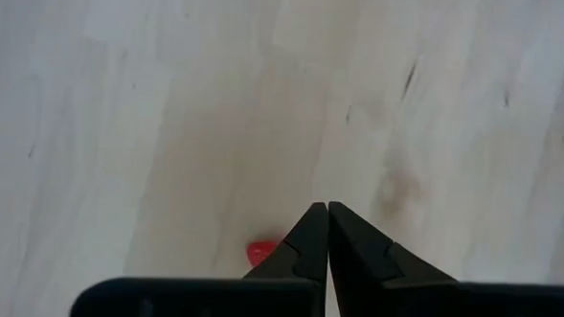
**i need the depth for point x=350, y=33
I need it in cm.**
About 19.5 centimetres.

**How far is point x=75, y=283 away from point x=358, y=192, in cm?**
About 16.8 centimetres.

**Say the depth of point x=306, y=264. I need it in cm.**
About 6.2 centimetres.

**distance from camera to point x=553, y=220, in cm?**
About 26.6 centimetres.

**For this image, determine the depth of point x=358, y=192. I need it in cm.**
About 20.6 centimetres.

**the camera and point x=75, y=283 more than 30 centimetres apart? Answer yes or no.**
No.

